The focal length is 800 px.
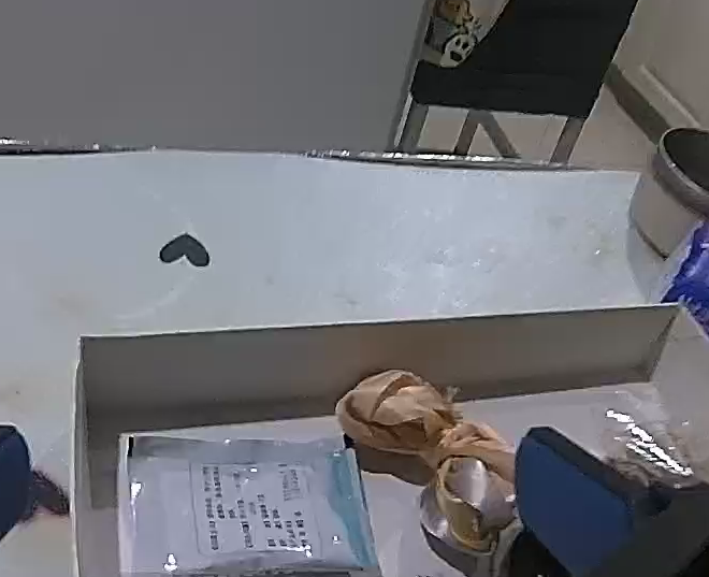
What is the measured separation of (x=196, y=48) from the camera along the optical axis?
3.610ft

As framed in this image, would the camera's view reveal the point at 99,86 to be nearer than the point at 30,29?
No

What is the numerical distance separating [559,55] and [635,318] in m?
1.020

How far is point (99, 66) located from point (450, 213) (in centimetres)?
74.7

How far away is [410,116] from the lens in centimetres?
131.0

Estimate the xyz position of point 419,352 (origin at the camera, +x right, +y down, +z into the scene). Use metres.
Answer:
(0.031, 0.031, 0.384)

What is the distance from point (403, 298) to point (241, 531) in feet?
0.591

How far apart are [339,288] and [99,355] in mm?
163

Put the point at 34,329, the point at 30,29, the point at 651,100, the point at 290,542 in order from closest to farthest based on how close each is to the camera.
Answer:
the point at 290,542, the point at 34,329, the point at 30,29, the point at 651,100

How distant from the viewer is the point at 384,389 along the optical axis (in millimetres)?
346

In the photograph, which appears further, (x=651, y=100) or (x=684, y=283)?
(x=651, y=100)

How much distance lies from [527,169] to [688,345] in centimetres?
20.3

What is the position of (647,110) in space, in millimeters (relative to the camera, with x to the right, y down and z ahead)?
(898, -528, 2284)

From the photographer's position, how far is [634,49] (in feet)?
7.605

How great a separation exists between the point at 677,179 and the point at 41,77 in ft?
2.942

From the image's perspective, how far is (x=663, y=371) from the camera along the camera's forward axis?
1.429 feet

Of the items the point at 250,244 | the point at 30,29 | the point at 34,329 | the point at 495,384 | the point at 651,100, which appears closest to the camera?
the point at 34,329

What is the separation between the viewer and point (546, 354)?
41.3 centimetres

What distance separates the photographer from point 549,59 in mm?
1321

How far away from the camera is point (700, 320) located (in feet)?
1.427

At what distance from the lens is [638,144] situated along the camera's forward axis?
2253mm

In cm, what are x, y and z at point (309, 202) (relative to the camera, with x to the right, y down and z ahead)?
(-2.8, -5.3, 49.8)

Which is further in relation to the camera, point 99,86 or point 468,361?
point 99,86
